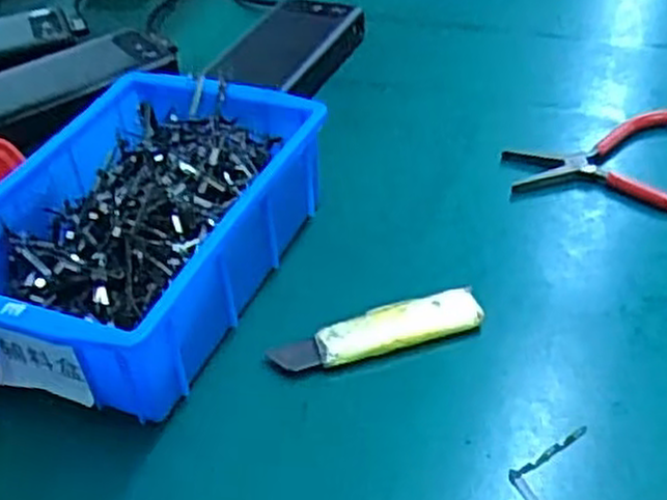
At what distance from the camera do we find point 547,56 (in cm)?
63.8

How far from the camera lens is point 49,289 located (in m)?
0.415

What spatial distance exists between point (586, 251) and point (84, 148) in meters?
0.291

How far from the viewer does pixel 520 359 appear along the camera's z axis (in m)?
0.401

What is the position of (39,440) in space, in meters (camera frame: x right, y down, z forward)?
(-0.134, 0.087, 0.381)

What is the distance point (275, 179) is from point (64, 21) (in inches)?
14.77

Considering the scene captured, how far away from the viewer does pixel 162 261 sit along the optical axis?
1.339 feet

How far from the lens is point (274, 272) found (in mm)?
457

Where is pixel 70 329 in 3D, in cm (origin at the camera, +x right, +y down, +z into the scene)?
(-10.9, 3.3, 34.3)

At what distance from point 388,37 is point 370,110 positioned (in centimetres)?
10.4

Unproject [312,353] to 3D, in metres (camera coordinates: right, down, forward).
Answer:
(-0.010, 0.050, 0.404)

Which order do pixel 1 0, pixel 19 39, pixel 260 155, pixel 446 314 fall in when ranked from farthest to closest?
pixel 1 0, pixel 19 39, pixel 260 155, pixel 446 314

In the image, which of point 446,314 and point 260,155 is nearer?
point 446,314

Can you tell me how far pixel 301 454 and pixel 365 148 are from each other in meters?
0.260

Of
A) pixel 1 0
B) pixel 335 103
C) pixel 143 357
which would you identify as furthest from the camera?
pixel 1 0

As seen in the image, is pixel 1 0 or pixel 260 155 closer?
pixel 260 155

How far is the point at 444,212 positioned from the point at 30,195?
23.4 cm

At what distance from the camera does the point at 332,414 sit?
38.6 centimetres

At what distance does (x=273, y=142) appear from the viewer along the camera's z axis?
47.7 cm

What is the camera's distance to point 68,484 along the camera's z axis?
1.191 feet

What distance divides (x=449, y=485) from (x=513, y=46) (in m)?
0.404

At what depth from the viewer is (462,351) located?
1.339 ft

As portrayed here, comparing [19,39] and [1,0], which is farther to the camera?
[1,0]
